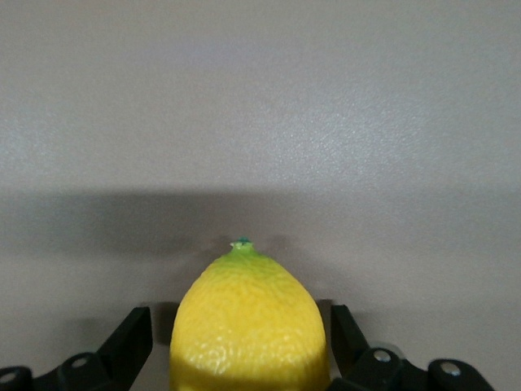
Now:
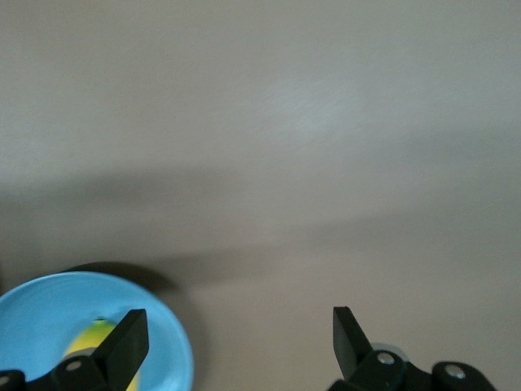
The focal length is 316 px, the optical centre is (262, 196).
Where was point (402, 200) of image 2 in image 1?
[202, 145]
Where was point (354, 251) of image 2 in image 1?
[83, 247]
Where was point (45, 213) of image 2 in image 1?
out of view
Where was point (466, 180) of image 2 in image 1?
[366, 118]
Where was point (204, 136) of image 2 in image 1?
out of view
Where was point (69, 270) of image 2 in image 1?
out of view
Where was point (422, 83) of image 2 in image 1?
out of view
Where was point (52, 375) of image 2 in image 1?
on the gripper
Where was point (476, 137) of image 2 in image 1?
[392, 19]
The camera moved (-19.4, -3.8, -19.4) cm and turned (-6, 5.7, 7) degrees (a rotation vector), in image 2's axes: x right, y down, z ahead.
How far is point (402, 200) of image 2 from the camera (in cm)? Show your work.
Same point in image 1: (202, 145)
Lens distortion: small
With the camera's turn undone = (202, 145) rotated by (6, -5.7, -7) degrees = (159, 119)
Disparity in x = 159 − 402 = -243 px
Pixels from centre = 159 − 262 = -103 px
Depth = (focal length × move right − pixels from centre × move ahead) ÷ disparity = (316 × (-19.4) − (-103) × (-19.4)) ÷ (-243) = (-6130.4 − 1998.2) ÷ (-243) = -8128.6 ÷ (-243) = 33.5 cm
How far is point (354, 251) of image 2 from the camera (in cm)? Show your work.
Same point in image 1: (83, 247)
Lens distortion: small
With the camera's turn undone = (83, 247) rotated by (6, -5.7, -7) degrees = (48, 240)
Disparity in x = 48 − 354 = -306 px
Pixels from centre = 48 − 262 = -214 px
Depth = (focal length × move right − pixels from centre × move ahead) ÷ disparity = (316 × (-19.4) − (-214) × (-19.4)) ÷ (-306) = (-6130.4 − 4151.6) ÷ (-306) = -10282 ÷ (-306) = 33.6 cm
